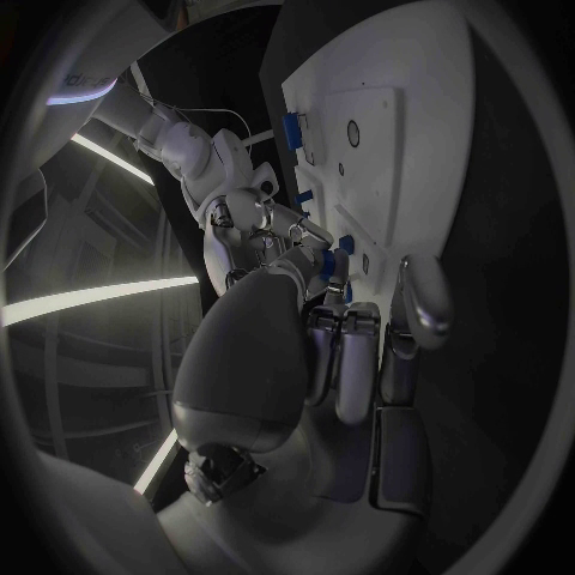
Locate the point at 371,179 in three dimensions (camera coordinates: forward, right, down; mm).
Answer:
(123, 73, -78)

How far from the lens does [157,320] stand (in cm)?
202.3

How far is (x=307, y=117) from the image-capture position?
17.8cm

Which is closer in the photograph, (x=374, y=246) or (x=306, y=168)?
(x=374, y=246)

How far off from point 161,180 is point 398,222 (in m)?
1.679

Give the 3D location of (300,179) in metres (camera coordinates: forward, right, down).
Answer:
(0.345, 0.022, -0.201)

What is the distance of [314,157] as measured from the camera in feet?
0.694

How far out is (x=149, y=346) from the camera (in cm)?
184.5

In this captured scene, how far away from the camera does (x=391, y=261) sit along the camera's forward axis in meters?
0.147

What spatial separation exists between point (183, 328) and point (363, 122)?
341.6cm

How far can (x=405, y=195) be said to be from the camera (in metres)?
0.100

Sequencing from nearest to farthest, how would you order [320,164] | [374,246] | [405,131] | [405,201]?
[405,131], [405,201], [374,246], [320,164]

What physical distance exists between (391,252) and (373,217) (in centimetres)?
3.3

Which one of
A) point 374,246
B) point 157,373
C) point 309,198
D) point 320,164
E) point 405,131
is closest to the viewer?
point 405,131

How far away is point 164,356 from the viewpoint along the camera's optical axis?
6.604 feet

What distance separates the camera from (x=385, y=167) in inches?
3.94

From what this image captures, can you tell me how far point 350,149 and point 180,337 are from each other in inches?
130.63

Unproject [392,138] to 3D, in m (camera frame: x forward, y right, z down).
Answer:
(0.081, 0.070, -0.082)

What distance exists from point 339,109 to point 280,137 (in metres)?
0.432

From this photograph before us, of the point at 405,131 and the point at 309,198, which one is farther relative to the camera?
the point at 309,198

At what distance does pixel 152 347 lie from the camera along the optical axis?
6.137 feet

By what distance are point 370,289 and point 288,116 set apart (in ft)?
0.901

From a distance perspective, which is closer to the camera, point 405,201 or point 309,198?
point 405,201
